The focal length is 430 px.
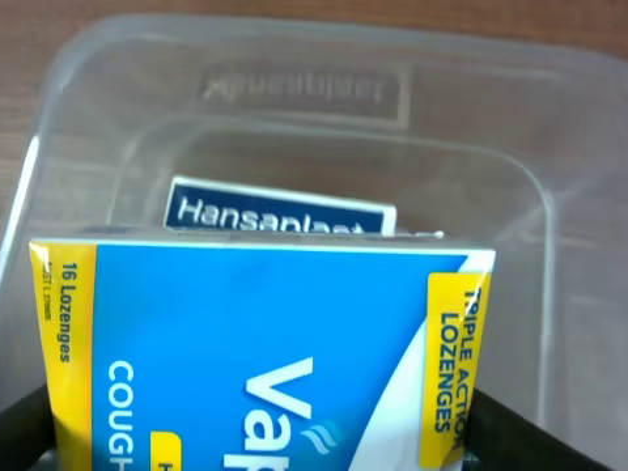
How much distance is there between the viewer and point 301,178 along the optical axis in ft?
0.629

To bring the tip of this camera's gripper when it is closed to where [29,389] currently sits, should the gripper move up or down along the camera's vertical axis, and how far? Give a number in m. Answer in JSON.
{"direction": "down", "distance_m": 0.033}

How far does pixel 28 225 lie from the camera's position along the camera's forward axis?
188 mm

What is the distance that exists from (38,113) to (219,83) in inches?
3.69

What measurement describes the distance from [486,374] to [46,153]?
0.222m

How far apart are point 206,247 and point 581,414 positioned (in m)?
0.172

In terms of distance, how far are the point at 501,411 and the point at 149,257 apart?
0.065 m

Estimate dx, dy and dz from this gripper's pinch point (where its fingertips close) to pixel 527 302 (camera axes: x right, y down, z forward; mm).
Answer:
(96, -7, 87)

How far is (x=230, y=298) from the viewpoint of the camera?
6.9 cm

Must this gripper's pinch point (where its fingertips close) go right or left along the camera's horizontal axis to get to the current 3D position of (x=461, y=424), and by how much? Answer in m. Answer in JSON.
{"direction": "right", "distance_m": 0.036}

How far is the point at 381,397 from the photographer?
0.074 metres

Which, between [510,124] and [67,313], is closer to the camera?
[67,313]

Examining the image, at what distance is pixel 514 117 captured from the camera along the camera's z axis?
0.197m

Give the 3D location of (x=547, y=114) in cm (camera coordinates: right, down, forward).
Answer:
(10.2, -5.3, 19.7)

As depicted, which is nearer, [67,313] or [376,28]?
[67,313]

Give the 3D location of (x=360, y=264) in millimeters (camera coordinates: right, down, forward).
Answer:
(7, 5, 72)

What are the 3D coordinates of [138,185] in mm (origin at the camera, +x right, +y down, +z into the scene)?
(-83, -24, 191)

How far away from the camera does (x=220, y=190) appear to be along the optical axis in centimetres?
14.1

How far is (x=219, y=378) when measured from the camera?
70 millimetres

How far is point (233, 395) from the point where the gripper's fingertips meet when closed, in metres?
0.025

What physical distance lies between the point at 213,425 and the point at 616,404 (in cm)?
17.0

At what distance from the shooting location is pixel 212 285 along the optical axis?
6.8 centimetres

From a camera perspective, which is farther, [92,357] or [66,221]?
[66,221]

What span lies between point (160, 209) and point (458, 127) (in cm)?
13.9

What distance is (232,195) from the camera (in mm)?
140
